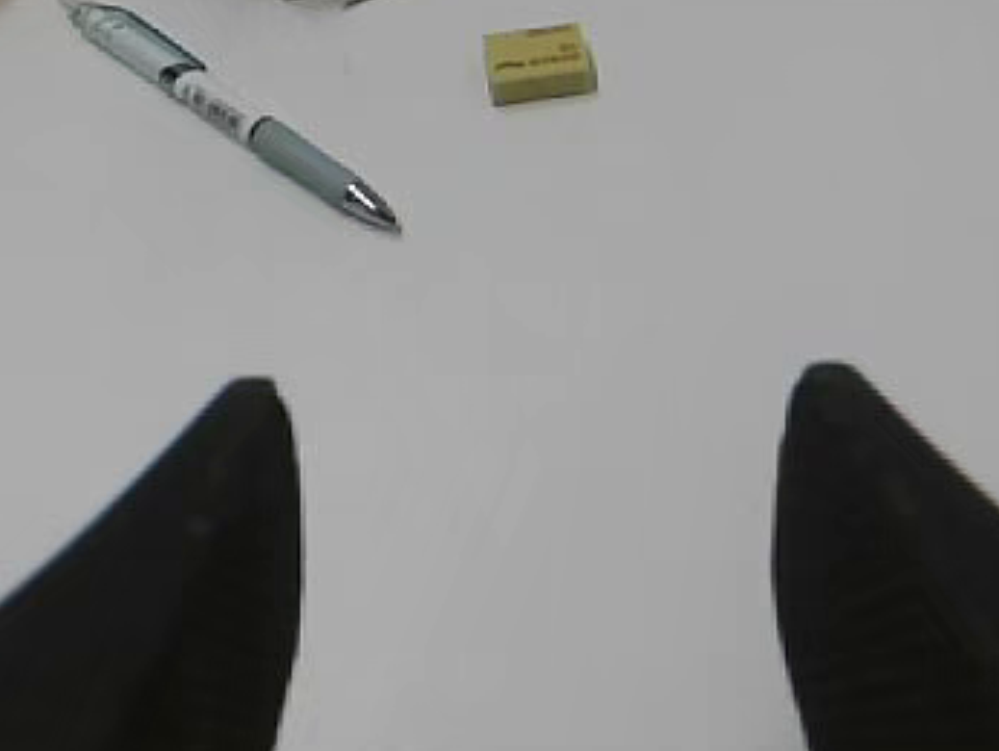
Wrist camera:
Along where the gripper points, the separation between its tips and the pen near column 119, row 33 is 13.3 inches.
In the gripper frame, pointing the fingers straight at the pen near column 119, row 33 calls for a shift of 5.1 inches left and 2.8 inches down.
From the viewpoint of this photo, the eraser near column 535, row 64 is 17.3 inches away.
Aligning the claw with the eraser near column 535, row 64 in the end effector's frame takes 0.1 inches right and 2.9 inches down.
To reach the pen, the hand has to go left.
